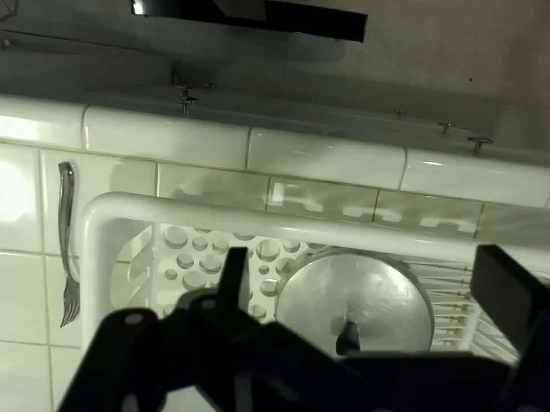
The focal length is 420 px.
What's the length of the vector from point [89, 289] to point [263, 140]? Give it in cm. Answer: 20.1 centimeters
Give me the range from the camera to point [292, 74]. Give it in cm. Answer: 104.1 centimeters
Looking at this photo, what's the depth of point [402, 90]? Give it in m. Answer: 1.051 meters
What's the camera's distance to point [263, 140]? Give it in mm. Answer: 408 millimeters
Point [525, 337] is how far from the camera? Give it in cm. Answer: 12.6 centimeters
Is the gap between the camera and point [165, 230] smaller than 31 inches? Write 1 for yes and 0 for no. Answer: 1
